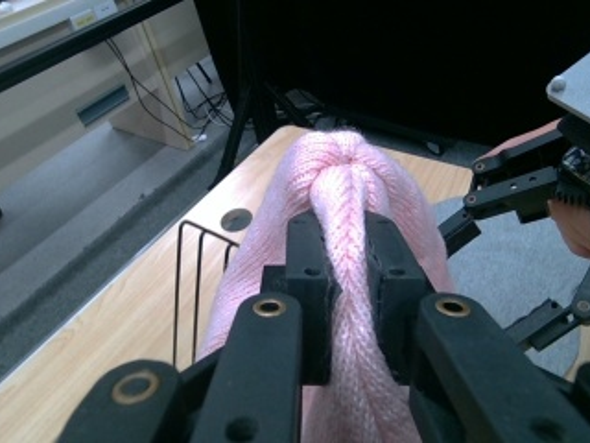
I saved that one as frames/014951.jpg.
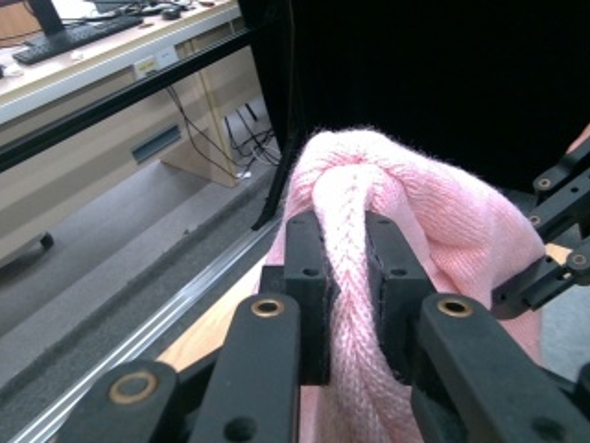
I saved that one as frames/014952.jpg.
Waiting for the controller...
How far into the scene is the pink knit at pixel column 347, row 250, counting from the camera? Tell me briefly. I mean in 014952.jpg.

The depth is 9.2 cm.

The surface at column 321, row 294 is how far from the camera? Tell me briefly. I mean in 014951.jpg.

It's about 7.9 cm away.

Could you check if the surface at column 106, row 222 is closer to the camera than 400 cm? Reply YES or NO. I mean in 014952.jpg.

YES

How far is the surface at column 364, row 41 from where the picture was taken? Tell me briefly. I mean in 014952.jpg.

Close to 146.9 cm.

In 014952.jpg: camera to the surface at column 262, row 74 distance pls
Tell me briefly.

About 141.9 cm.

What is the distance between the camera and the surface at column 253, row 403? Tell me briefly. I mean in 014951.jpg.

Its depth is about 5.2 cm.

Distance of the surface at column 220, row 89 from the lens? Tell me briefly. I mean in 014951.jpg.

219.3 cm from the camera.

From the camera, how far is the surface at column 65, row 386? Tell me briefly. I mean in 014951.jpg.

About 45.5 cm.

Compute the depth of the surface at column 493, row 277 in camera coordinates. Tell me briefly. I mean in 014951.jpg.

Estimated at 47.1 cm.

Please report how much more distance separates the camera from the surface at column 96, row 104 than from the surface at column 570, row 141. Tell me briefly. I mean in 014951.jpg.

123.6 cm, approximately.

